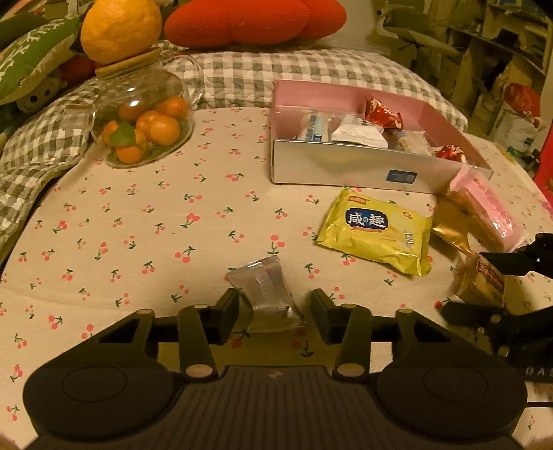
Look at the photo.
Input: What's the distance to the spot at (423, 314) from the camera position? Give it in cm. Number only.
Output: 15.4
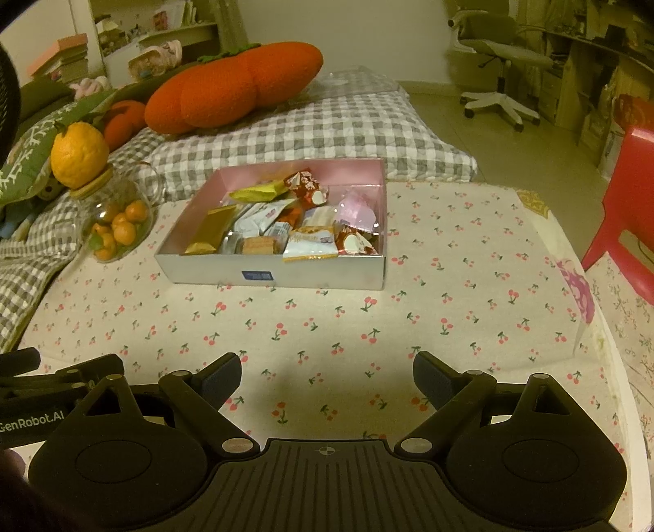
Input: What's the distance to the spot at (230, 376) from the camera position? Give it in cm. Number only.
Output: 11.3
